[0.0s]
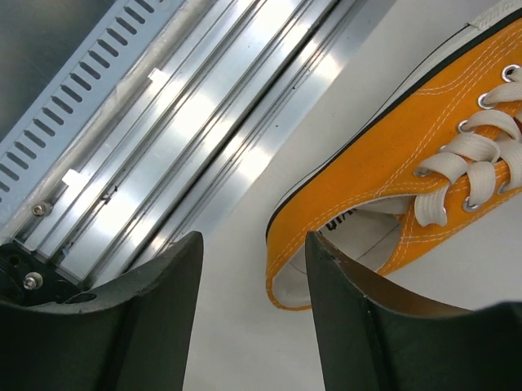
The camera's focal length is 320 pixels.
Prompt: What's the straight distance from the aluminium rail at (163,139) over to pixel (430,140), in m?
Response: 0.186m.

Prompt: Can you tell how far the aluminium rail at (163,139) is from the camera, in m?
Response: 0.251m.

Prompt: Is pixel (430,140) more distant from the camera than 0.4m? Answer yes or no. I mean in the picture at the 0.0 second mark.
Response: No.

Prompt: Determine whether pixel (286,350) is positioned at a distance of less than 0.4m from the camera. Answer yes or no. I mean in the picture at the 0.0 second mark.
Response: Yes.

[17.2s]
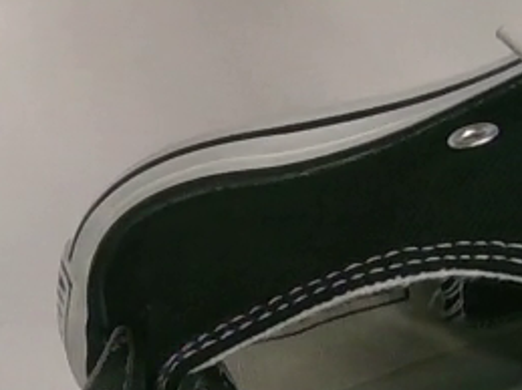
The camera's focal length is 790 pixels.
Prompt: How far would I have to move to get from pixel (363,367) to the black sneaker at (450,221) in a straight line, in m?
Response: 0.040m.

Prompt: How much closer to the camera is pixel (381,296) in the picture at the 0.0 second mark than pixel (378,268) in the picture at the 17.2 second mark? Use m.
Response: 0.053m.

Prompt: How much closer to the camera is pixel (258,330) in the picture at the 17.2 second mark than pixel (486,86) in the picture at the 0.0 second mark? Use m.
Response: 0.031m.

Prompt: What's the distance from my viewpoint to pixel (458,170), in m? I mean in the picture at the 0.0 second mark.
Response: 0.149m.

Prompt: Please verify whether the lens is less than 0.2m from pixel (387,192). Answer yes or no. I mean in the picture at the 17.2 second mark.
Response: Yes.

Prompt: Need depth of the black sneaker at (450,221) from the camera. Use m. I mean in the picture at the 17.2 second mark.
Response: 0.133m.

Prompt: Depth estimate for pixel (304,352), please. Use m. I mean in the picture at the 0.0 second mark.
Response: 0.267m.

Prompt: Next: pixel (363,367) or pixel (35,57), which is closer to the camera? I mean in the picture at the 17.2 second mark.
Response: Pixel (363,367).

